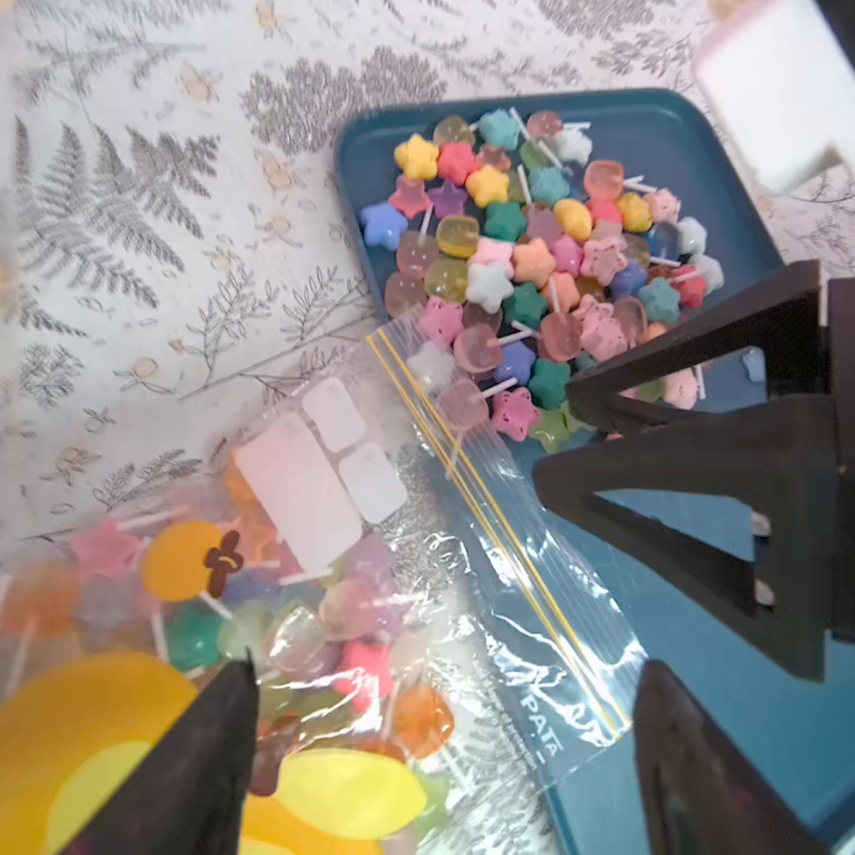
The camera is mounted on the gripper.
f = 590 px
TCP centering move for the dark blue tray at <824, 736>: right by 0.18 m / down by 0.19 m
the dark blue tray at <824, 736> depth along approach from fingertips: 0.11 m
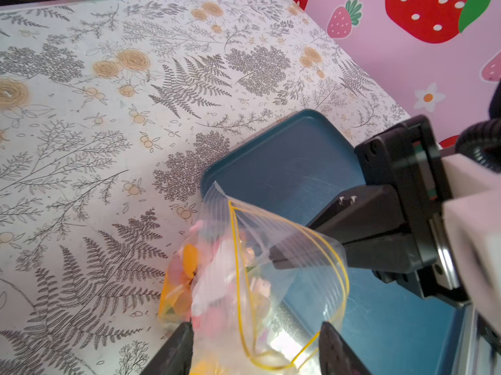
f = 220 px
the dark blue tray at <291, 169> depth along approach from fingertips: 0.24 m
